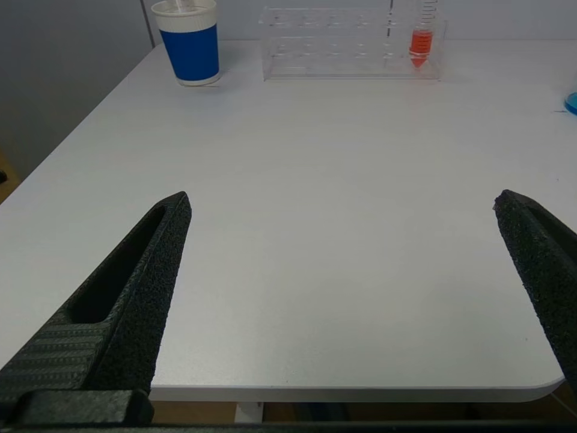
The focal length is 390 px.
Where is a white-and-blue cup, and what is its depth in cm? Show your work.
Position in the image: (181, 27)
Edges: (165, 43), (217, 41)
Span in the image = sqrt((217 - 165)**2 + (43 - 41)**2) = 52 px
Real span ~ 6.4 cm
Depth = focal length * real span / span in the image = 390 * 6.4 / 52 = 48.0 cm
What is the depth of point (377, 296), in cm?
25.2
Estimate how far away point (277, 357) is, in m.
0.221
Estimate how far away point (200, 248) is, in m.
0.287
